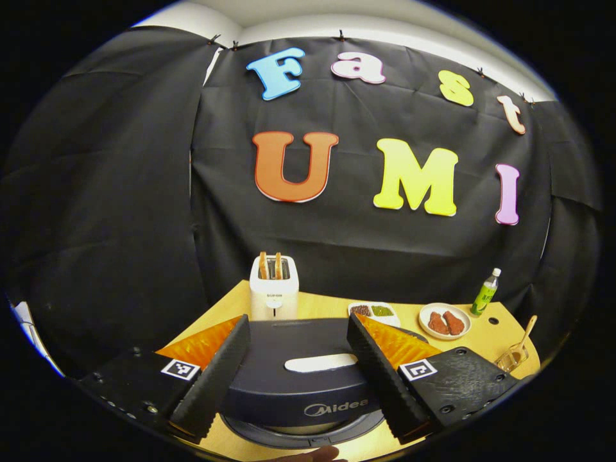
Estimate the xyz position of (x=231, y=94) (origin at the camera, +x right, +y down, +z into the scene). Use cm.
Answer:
(-33.0, -67.5, 65.4)

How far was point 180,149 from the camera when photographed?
24.26 inches

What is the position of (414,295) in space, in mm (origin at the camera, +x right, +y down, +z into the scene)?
(429, 294, 707)

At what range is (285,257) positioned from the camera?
0.61 m

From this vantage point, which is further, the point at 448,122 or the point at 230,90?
the point at 230,90

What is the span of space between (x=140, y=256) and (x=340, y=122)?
3.014 feet

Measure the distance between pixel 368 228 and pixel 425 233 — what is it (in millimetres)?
228

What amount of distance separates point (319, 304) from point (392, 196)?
0.50 metres

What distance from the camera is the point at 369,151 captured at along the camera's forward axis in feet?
2.13

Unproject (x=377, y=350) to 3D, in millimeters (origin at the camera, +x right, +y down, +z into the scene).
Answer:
(39, 75, 90)

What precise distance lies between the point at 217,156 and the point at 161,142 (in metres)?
0.24

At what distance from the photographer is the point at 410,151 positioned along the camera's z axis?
2.054 feet

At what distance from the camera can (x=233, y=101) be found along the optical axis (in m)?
0.66

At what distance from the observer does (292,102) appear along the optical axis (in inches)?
25.93

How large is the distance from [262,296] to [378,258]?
1.490 ft

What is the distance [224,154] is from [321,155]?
374 mm

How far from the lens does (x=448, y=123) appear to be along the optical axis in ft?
1.86

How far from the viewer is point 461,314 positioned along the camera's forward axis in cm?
47.5

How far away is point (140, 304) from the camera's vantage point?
1.772 ft

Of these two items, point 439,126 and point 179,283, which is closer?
point 439,126
